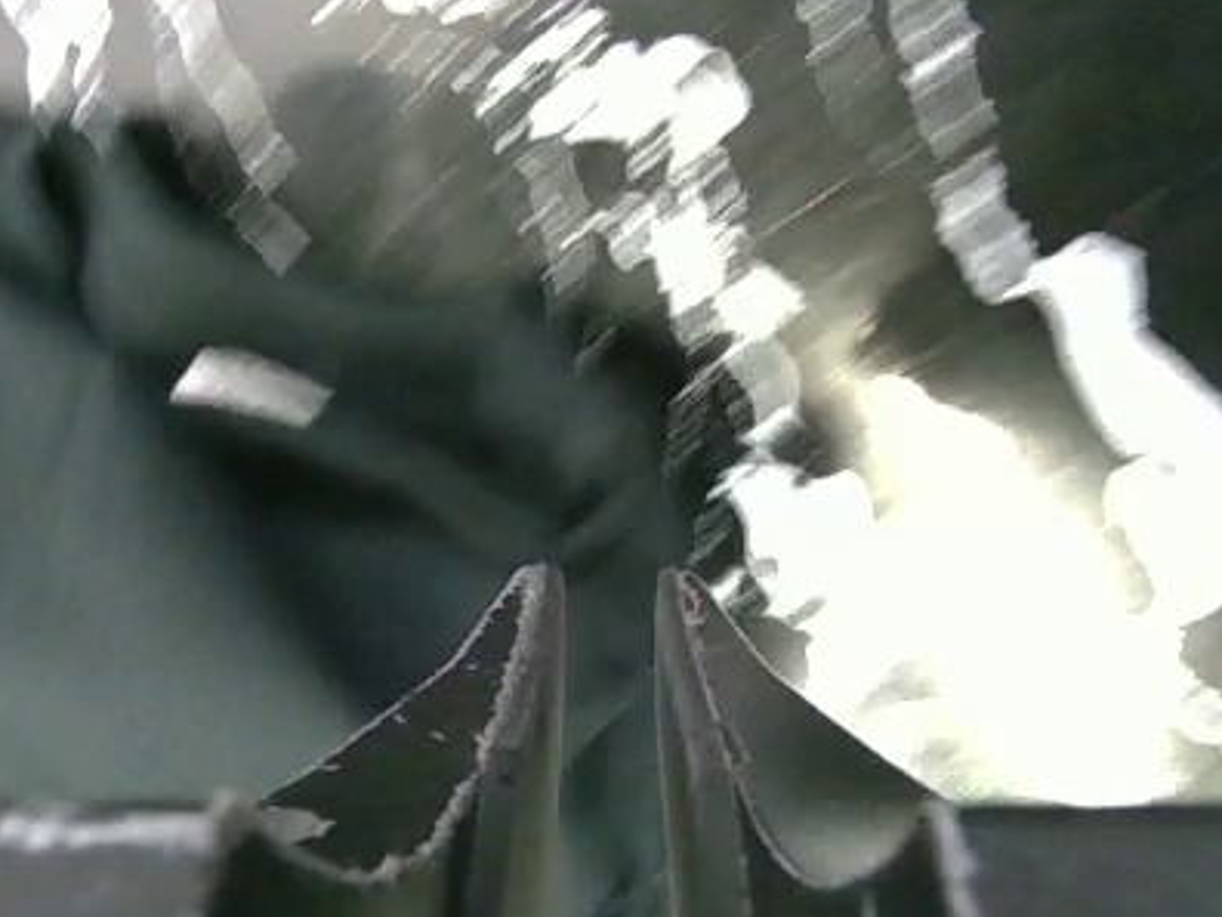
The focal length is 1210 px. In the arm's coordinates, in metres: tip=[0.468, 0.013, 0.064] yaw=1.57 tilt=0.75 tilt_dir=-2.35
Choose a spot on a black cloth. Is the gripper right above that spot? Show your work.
Black cloth: pixel (29, 575)
Where the gripper would land: (788, 468)
Gap right in the picture ≈ -0.151 m
Gap up in the picture ≈ -0.043 m
Picture right, in the arm's axes = (cos(yaw), sin(yaw)) = (cos(1.57), sin(1.57)) = (0.001, 1.000)
Picture up, in the arm's axes = (-sin(yaw), cos(yaw)) = (-1.000, 0.001)
Move = gap right × picture right + gap up × picture up = -0.151 × (0.001, 1.000) + (-0.043) × (-1.000, 0.001) = (0.043, -0.151) m
Goal = tip + move = (0.468, 0.013) + (0.043, -0.151) = (0.511, -0.138) m
Distance to move = √(0.043² + (-0.151)²) = 0.157 m
Lined up (within 0.02 m)? 0.157 ≥ 0.02, so no
